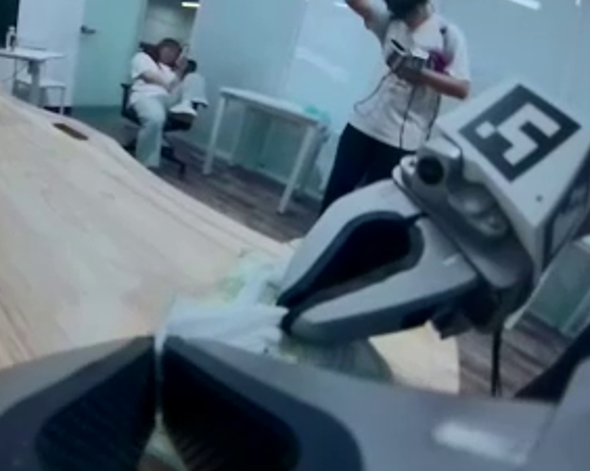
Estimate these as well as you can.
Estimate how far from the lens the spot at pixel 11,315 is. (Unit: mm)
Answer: Maybe 159 millimetres.
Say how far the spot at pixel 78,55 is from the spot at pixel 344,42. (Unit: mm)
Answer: Close to 2841 millimetres.
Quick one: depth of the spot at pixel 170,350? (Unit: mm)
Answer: 101 millimetres, roughly.
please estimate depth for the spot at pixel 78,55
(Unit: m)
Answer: 2.555 metres, roughly.
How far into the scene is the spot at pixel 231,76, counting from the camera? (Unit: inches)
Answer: It's roughly 118.7 inches from the lens.
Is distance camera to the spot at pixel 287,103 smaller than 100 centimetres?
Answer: No
